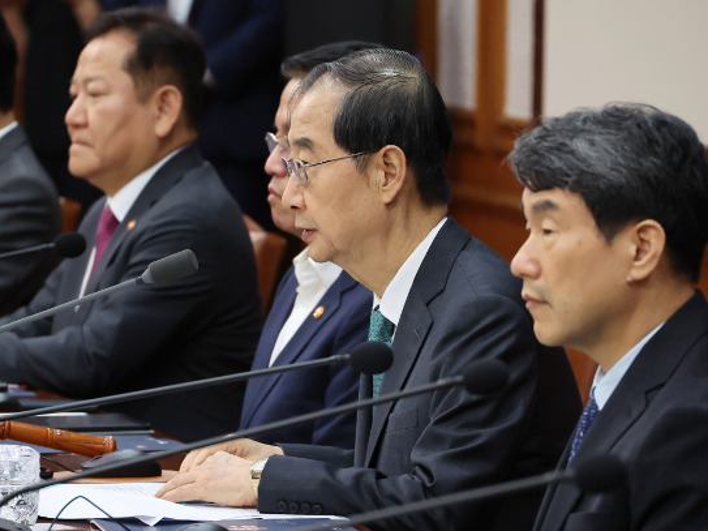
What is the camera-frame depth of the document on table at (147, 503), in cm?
389.7
